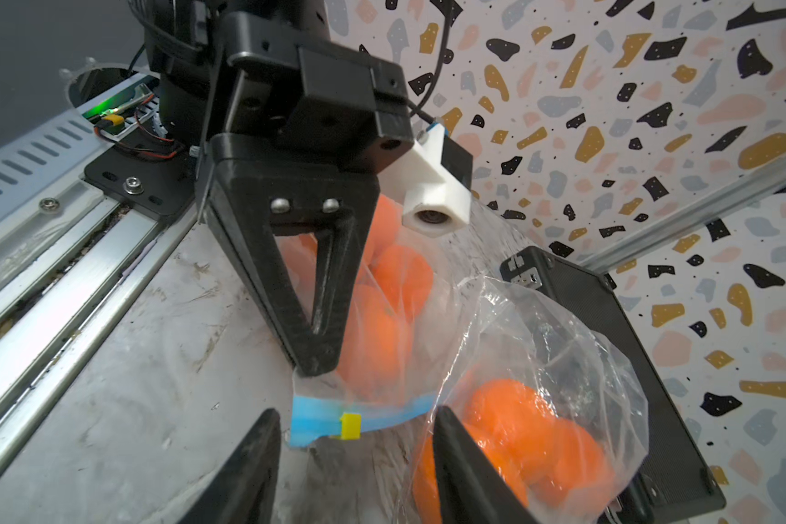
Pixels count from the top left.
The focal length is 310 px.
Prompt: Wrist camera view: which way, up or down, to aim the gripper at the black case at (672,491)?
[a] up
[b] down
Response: [b] down

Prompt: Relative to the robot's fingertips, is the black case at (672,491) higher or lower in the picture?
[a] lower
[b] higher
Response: [a] lower

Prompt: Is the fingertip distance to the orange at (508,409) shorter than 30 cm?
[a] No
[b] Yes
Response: [b] Yes

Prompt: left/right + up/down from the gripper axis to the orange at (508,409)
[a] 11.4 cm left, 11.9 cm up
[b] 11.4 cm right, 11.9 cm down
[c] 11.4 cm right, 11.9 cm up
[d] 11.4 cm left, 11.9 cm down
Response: [b] 11.4 cm right, 11.9 cm down

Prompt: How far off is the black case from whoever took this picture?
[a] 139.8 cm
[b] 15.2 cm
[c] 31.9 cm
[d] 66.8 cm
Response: [c] 31.9 cm

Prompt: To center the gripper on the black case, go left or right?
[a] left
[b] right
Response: [b] right

